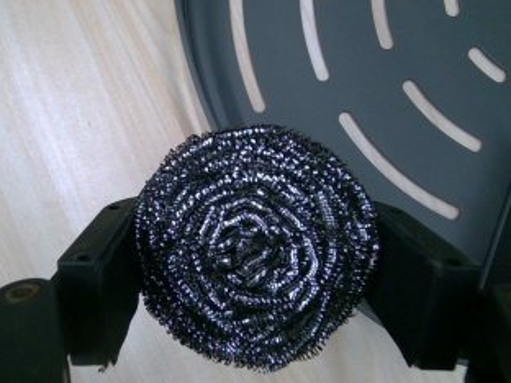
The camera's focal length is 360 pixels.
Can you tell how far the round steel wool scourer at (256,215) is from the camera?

approx. 77 millimetres

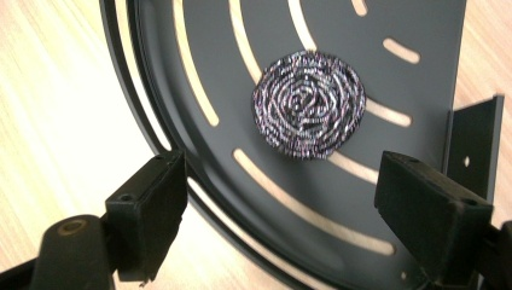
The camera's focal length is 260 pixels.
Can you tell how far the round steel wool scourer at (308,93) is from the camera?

approx. 135 millimetres

